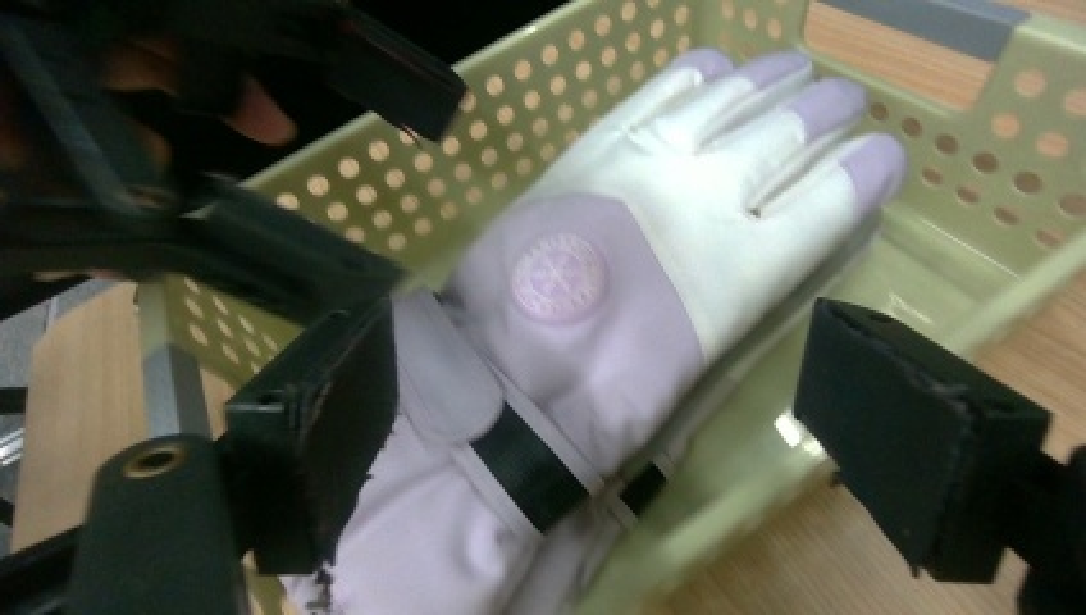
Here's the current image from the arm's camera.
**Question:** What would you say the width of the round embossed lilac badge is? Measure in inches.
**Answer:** 1.1 inches.

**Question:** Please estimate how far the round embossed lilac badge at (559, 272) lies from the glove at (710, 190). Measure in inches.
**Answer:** 2.1 inches.

